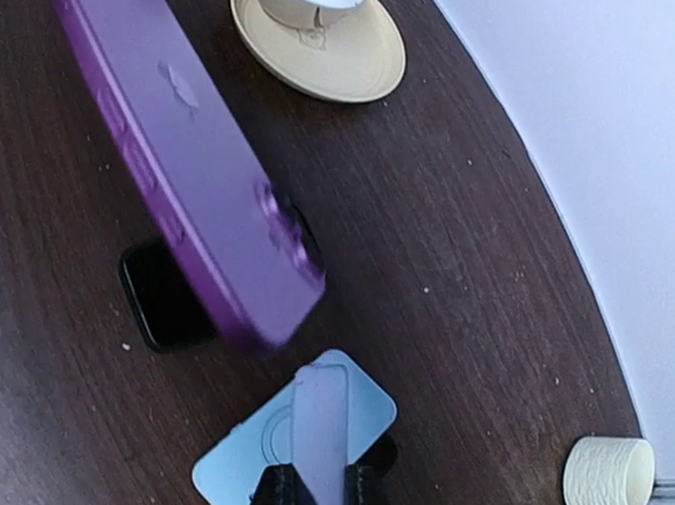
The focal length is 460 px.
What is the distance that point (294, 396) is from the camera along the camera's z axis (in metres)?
0.10

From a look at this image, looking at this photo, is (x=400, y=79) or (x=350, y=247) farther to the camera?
(x=400, y=79)

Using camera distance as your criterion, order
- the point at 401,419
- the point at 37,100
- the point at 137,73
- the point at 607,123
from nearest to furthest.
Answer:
the point at 137,73, the point at 37,100, the point at 401,419, the point at 607,123

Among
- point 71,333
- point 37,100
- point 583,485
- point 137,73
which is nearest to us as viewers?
point 137,73

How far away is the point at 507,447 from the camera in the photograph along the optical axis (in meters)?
0.43

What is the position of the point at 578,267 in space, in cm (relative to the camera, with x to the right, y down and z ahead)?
(33.4, 2.2, 58.0)

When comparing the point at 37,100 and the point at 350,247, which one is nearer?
the point at 37,100

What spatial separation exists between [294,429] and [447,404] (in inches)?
13.66

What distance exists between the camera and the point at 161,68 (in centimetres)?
11.2

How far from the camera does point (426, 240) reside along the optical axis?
442mm

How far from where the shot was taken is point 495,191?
1.718ft

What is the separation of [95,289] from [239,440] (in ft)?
0.47

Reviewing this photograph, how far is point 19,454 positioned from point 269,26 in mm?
421

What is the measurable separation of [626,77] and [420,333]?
1.349 ft

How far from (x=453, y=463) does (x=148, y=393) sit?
27.6 centimetres

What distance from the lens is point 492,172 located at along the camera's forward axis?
532 millimetres

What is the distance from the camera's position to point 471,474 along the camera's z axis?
39.4cm

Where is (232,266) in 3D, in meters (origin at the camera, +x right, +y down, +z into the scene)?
(-0.021, 0.003, 0.093)

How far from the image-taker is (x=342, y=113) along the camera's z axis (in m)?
0.43

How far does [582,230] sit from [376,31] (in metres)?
0.39

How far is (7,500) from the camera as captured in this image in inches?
8.29

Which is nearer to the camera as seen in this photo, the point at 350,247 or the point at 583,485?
the point at 350,247

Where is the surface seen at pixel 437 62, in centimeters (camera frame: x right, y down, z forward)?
(12.8, -24.0, 54.3)
